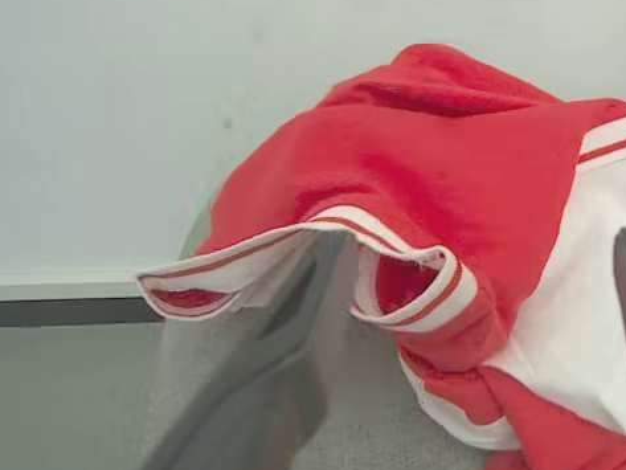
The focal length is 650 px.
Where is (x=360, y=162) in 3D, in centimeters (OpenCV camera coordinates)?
(1.7, -2.7, 23.7)

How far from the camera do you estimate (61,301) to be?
0.764 m

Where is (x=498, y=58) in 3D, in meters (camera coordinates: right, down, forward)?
(0.160, -0.158, 0.546)

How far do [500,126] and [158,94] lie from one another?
0.428m

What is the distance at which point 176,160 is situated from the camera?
0.648 meters

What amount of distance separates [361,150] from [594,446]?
0.132 meters

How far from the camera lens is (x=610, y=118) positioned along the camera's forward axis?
0.756ft

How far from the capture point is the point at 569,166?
0.212 metres

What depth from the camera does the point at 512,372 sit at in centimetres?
19.9

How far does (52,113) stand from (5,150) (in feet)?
0.204

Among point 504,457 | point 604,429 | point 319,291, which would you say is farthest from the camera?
point 504,457

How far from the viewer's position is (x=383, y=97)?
258mm

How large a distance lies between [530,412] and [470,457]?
0.199 feet

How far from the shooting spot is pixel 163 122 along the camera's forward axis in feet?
2.039

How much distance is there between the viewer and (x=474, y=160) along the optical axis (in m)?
0.222

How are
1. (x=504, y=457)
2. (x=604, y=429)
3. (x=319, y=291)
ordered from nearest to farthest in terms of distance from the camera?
(x=319, y=291) < (x=604, y=429) < (x=504, y=457)

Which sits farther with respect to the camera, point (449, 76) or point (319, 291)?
point (449, 76)

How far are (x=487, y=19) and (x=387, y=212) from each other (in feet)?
1.248

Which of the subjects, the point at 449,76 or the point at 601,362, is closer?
the point at 601,362

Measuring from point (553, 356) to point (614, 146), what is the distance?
0.284 ft

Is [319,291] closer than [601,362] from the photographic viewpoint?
Yes

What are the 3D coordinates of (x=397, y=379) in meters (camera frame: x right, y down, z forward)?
(0.036, 0.063, 0.280)

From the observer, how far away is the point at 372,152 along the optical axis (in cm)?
23.5
